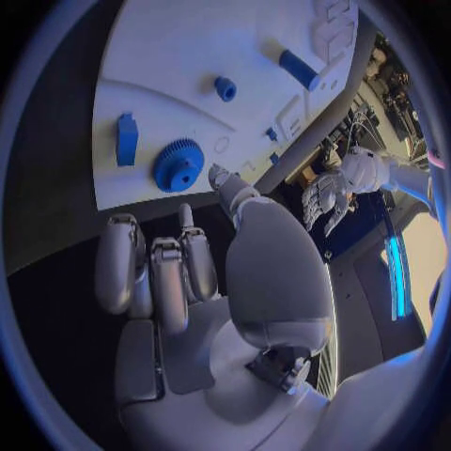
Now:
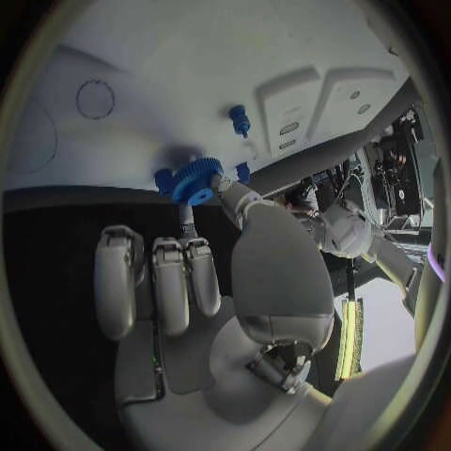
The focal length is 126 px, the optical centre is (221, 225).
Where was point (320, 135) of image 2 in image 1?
[315, 113]
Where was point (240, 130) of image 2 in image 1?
[273, 139]
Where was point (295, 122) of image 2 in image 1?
[297, 119]
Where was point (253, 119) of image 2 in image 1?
[276, 130]
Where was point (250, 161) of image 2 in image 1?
[277, 150]
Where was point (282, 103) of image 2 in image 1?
[288, 117]
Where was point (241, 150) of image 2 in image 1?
[272, 147]
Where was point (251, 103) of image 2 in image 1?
[274, 124]
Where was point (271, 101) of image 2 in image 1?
[283, 120]
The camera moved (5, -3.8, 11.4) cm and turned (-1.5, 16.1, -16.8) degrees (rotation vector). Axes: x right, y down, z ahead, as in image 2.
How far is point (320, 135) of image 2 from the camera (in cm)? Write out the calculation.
In image 1: (315, 113)
Lens distortion: too large to triangulate
Depth by eye: about 14.4 cm
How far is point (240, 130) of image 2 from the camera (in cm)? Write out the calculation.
In image 1: (273, 139)
Lens distortion: too large to triangulate
Depth by eye: about 9.1 cm
